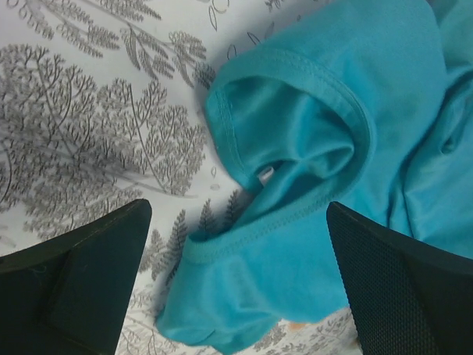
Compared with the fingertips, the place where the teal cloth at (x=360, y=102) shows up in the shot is higher.
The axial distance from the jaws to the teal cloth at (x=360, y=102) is 1.8 in.
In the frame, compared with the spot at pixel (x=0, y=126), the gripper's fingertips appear lower.
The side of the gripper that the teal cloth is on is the right.
